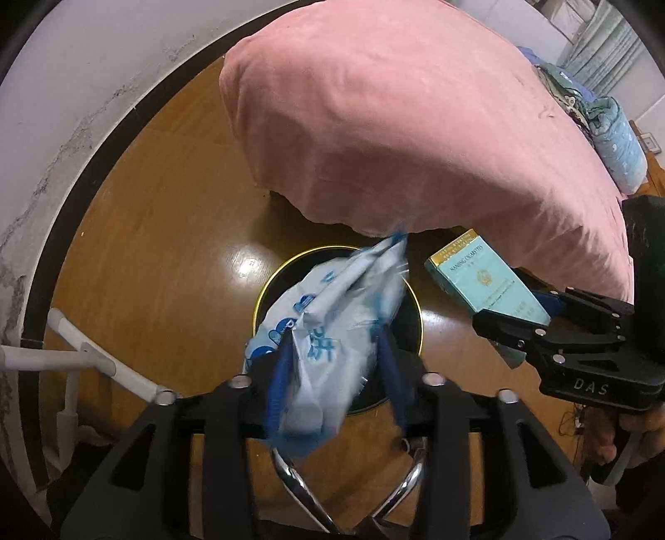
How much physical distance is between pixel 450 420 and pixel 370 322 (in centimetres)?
6.4

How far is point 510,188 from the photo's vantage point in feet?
0.963

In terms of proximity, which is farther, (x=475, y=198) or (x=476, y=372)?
(x=476, y=372)

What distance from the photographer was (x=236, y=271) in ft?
1.874

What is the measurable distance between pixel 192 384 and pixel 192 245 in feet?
1.096

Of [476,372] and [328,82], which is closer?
[328,82]

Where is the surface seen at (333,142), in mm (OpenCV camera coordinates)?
(0, -159, 293)

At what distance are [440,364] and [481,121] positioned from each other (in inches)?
22.41

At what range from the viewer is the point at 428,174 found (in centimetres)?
29.9

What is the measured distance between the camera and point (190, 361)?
19.35 inches

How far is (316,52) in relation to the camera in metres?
0.249

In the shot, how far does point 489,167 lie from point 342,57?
0.248 metres

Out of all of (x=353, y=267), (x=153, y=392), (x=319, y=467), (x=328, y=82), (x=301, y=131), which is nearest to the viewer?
(x=353, y=267)

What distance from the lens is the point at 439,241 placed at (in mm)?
703

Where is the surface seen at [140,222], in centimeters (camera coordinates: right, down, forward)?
(-52.2, -13.0, 54.1)

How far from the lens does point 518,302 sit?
14.8 centimetres

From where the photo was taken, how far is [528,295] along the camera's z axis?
150mm

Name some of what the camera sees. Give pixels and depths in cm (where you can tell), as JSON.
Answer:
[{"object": "bin", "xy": [266, 290]}, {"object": "wooden floor", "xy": [245, 259], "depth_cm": 58.3}]
